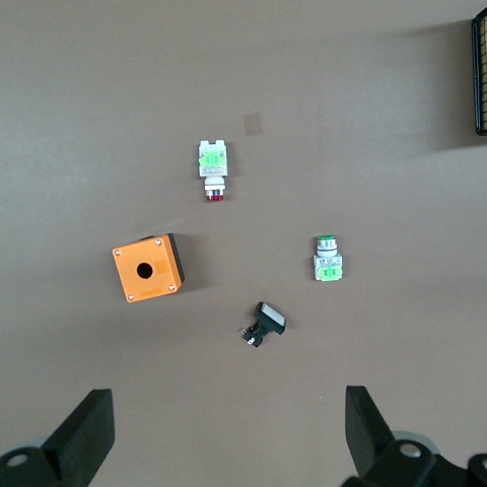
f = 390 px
For the white green connector at (327, 259), what's the left/right correction for the gripper?
Options: left 11 cm | right 11 cm
Answer: right 11 cm
sideways + vertical offset from gripper axis to the orange box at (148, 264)
Options: right 14 cm, up 1 cm | left 14 cm, up 1 cm
Answer: left 14 cm, up 1 cm
Given the gripper's current pointing direction, how far ahead of the fingertips is the white green connector at (327, 259)?
Options: 40 cm | 24 cm
Answer: 40 cm
Quick check: fingertips to the orange box, along the approach axis, how far?
Options: 18 cm | 37 cm
Answer: 37 cm
